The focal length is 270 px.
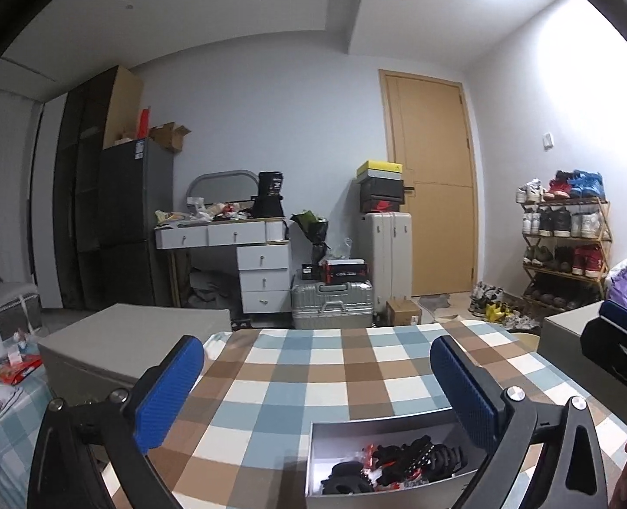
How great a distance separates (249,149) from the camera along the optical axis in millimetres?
2074

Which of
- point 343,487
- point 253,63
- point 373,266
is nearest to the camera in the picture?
point 343,487

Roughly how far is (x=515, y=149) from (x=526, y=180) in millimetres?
283

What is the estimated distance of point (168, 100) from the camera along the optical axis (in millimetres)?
1988

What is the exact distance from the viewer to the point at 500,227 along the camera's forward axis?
76.23 inches

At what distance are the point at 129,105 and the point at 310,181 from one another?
6.406ft

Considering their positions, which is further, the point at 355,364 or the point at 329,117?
the point at 329,117

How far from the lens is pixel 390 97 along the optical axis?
6.752 ft

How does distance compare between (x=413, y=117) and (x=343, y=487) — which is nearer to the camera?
(x=343, y=487)

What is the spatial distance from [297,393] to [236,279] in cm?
172.3

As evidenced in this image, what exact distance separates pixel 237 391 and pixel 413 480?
0.297 metres

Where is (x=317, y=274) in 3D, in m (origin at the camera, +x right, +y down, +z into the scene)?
(0.023, 0.119, 1.635)

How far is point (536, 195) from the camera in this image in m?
1.194

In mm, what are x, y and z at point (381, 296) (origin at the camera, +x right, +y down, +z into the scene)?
(445, 273, 1712)

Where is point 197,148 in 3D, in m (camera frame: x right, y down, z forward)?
(-1.011, -0.936, 2.056)

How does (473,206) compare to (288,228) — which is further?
(473,206)

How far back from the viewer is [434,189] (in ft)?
7.119

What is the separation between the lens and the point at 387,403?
0.334 meters

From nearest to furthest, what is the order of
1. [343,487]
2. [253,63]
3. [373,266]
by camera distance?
[343,487] < [373,266] < [253,63]

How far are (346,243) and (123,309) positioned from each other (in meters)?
1.470

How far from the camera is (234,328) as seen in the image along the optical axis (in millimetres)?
1721

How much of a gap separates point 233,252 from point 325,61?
1.908 metres

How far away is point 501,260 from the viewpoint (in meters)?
1.948
